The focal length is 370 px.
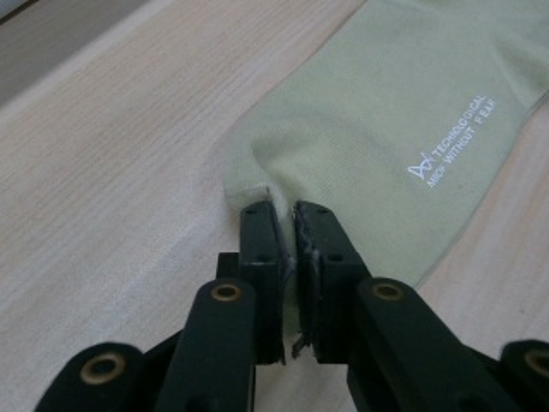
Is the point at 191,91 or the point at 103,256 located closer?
the point at 103,256

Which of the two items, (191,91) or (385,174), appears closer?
(385,174)

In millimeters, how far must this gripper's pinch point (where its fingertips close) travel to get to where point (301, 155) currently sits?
24

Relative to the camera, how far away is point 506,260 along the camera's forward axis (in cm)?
12.8

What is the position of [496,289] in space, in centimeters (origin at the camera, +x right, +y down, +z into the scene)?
(7.2, 2.7, 12.4)

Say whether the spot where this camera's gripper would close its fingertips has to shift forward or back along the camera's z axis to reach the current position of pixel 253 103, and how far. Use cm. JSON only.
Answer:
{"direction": "forward", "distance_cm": 2.6}

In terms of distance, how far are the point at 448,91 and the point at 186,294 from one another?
116 millimetres

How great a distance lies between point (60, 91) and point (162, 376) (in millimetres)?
118

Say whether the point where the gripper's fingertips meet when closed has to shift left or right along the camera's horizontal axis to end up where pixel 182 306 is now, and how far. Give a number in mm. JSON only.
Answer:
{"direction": "left", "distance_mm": 31}

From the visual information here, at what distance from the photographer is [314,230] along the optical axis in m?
0.086

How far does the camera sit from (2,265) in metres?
0.111

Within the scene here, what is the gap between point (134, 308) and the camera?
0.110 meters

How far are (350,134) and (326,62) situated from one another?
0.118 ft

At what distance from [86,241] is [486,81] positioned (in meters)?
0.153

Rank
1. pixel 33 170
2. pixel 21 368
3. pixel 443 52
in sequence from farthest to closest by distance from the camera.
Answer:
pixel 443 52 → pixel 33 170 → pixel 21 368

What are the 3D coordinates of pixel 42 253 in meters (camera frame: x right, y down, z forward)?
(-0.074, 0.015, 0.113)

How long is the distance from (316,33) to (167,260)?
0.110m

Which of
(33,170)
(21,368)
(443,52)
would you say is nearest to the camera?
(21,368)

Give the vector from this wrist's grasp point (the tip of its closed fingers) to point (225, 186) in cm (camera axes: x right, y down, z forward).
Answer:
(-1.9, -1.4, 0.1)

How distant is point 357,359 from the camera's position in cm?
7.3

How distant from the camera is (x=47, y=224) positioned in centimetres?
11.7

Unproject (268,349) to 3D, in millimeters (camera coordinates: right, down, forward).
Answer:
(-1, 29, 76)

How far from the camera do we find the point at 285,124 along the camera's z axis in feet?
0.390

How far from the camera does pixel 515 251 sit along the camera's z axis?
0.129m

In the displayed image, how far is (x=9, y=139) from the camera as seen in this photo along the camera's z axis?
0.413ft

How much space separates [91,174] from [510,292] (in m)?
0.144

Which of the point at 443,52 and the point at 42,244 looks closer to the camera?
the point at 42,244
